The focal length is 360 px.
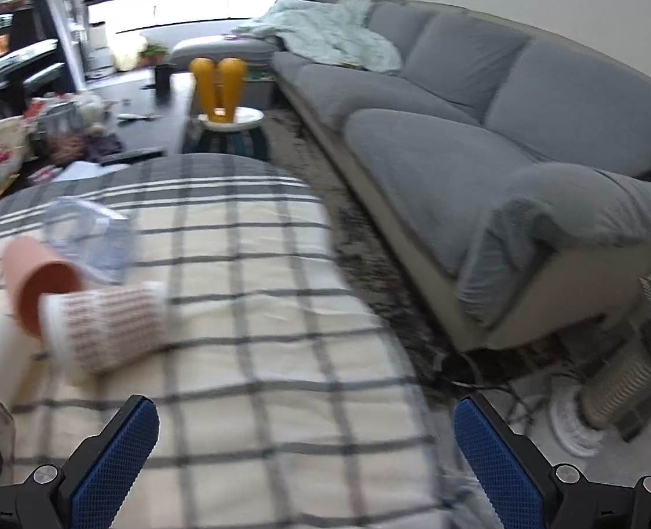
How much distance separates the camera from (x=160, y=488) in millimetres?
179

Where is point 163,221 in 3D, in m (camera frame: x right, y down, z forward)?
(-0.187, -0.053, 0.383)

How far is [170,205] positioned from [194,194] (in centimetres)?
3.5

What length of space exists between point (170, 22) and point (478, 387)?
4790 millimetres

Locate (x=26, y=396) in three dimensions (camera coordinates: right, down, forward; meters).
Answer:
(-0.244, 0.102, 0.200)

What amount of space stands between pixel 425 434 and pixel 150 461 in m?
0.198

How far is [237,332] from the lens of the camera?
284mm

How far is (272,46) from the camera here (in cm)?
204.6

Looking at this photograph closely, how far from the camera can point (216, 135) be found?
1.326 meters

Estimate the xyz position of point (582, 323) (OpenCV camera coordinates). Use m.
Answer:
(0.954, 0.190, 1.057)

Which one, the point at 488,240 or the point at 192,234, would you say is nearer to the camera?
the point at 192,234

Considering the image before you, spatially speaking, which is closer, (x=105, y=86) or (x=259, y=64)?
(x=105, y=86)

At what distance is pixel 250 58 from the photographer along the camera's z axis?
80.76 inches

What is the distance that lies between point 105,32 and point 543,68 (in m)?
4.523

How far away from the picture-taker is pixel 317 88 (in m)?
1.334

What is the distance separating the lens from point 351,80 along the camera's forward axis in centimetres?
133.2

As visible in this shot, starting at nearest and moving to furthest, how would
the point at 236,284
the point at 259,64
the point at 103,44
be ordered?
the point at 236,284
the point at 259,64
the point at 103,44

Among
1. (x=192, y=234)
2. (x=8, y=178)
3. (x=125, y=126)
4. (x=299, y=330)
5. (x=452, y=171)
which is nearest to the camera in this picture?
(x=299, y=330)

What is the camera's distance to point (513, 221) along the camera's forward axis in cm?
46.2

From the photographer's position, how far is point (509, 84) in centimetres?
112.1

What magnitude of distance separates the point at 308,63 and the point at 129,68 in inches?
130.58

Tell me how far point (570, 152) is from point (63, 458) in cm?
125.1
